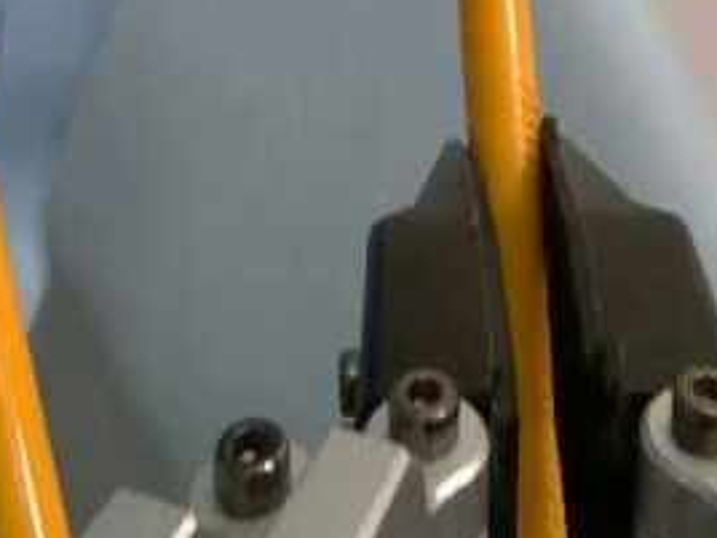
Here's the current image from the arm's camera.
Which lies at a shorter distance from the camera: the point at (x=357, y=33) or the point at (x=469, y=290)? point at (x=469, y=290)
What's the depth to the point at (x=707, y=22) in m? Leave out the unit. 0.564
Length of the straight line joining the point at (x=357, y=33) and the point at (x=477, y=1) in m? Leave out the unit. 0.404
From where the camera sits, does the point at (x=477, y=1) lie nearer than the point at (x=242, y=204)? Yes.
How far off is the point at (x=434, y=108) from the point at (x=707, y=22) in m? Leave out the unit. 0.206
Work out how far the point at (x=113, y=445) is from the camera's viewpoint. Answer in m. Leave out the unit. 0.531
